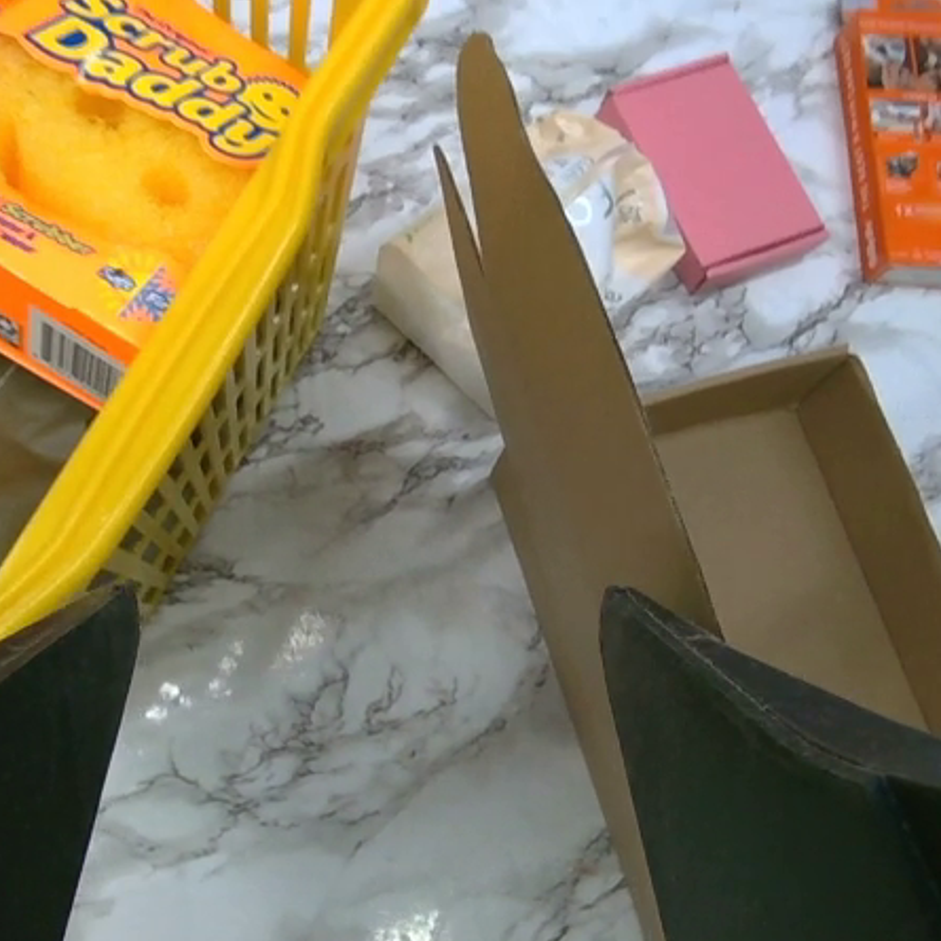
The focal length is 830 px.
**If a marble started at the Scrub Daddy pack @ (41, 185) and rolled straight toward the left edge of the photo, would it cross the photo's centre line?**
no

**If the camera image were mistakenly flipped horizontally, would the Scrub Daddy pack appear to the right or left of the gripper?**
right

